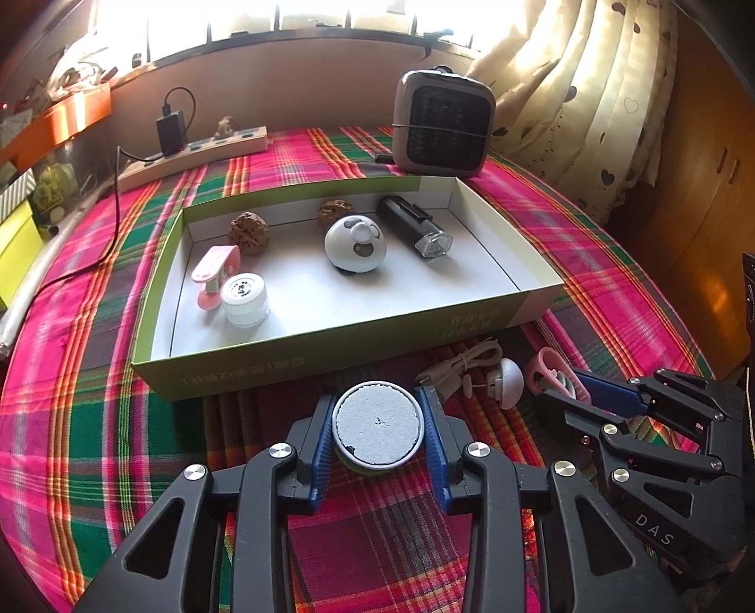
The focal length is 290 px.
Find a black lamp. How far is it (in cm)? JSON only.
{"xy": [415, 226], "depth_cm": 20.0}
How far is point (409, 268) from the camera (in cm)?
19.9
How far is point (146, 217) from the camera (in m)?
0.23
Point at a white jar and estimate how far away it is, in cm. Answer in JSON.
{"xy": [244, 299], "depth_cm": 14.3}
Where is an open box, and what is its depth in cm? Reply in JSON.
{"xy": [293, 352], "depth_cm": 11.9}
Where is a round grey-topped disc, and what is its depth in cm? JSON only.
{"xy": [376, 423], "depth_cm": 10.0}
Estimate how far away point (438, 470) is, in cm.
7.6
